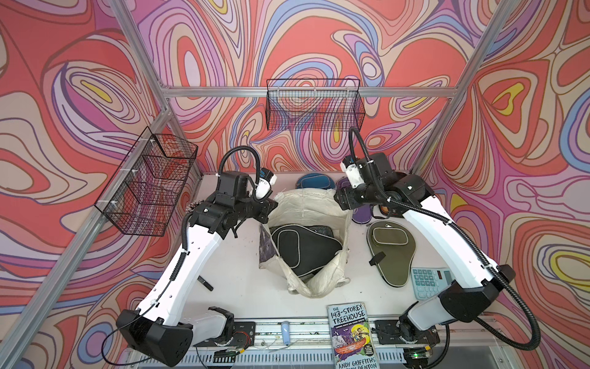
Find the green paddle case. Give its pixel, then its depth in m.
(386, 236), 0.981 m
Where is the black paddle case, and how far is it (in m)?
(304, 250), 0.834 m
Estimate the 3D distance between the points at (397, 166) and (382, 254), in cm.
56.8
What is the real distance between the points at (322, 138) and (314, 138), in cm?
4.1
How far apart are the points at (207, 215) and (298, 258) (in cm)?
42.6
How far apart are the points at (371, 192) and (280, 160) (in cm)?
72.4
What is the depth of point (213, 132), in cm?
106.3
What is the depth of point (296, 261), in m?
0.81
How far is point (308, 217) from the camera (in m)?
0.90
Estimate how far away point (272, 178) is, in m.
0.64
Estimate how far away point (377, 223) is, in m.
0.99
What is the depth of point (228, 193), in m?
0.53
